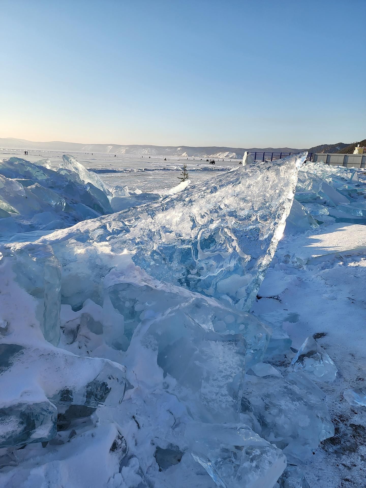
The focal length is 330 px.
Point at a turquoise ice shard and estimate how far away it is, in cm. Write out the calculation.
Pixel: (206, 232)
Endpoints: (56, 252), (288, 213)
Apparent size = sqrt((288 - 56)^2 + (252 - 213)^2) = 235 px
Physical size ≈ 208.3 cm
Depth = focal length * physical size / apparent size = 330 * 208.3 / 235 = 292.5 cm
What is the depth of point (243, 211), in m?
2.948
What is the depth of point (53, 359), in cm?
164.3
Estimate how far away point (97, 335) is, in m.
2.221
